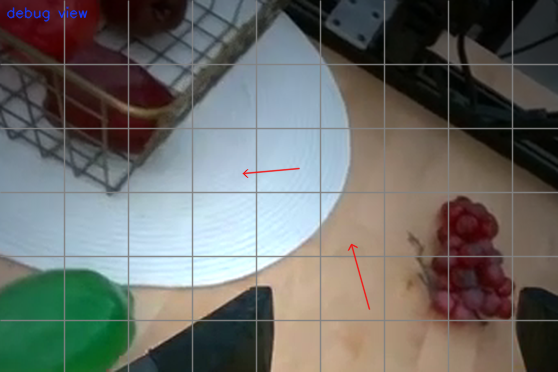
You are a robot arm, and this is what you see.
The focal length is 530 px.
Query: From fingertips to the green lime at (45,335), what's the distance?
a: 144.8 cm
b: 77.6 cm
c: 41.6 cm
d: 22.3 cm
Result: d
